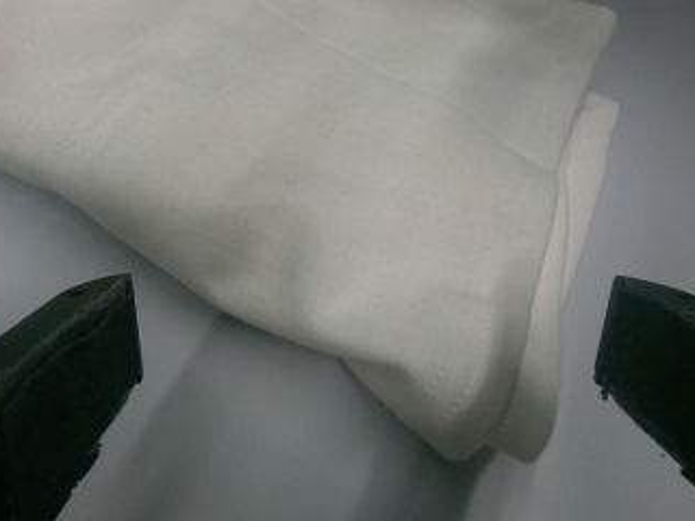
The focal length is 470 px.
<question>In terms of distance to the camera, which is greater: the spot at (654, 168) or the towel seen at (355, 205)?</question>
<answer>the spot at (654, 168)</answer>
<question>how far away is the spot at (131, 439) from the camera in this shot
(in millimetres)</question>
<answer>105 millimetres</answer>
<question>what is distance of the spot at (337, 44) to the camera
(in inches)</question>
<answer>5.6 inches</answer>
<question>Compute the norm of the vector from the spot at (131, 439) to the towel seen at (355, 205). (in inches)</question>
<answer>3.0 inches</answer>
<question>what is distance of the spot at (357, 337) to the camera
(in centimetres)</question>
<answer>10.1 centimetres</answer>
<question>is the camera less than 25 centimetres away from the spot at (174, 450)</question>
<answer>yes</answer>
